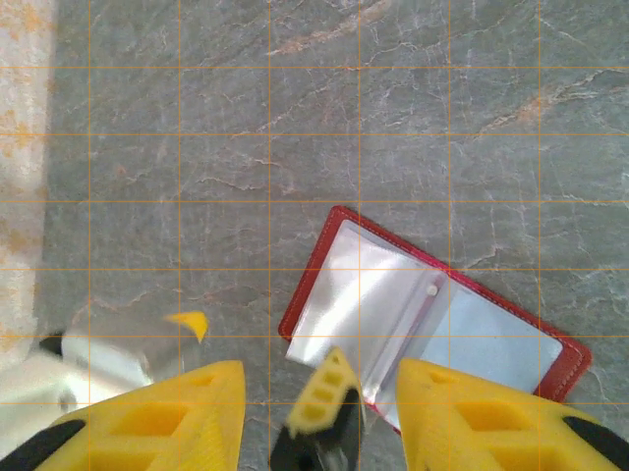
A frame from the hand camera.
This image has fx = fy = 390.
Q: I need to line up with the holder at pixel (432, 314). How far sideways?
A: 6.6 cm right.
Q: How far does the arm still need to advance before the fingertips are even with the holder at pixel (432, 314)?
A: About 10.9 cm.
